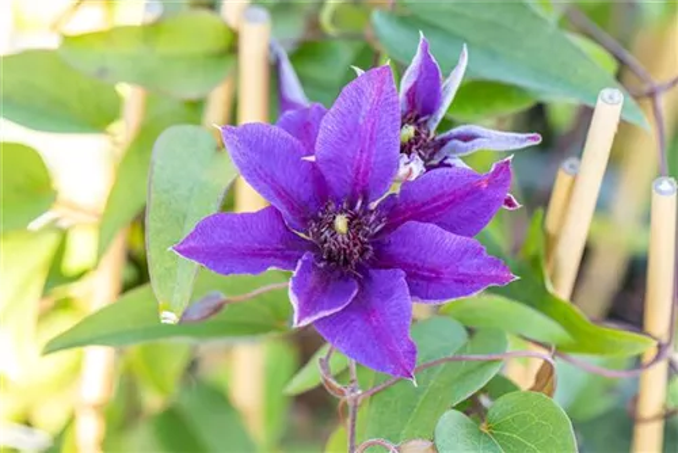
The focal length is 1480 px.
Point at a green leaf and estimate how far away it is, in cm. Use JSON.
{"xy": [151, 328], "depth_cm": 50.0}
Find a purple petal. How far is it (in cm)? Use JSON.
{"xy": [440, 262], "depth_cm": 40.9}
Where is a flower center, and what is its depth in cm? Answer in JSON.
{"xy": [345, 233], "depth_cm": 42.6}
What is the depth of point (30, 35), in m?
0.605
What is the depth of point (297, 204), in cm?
42.5
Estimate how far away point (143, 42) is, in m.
0.519
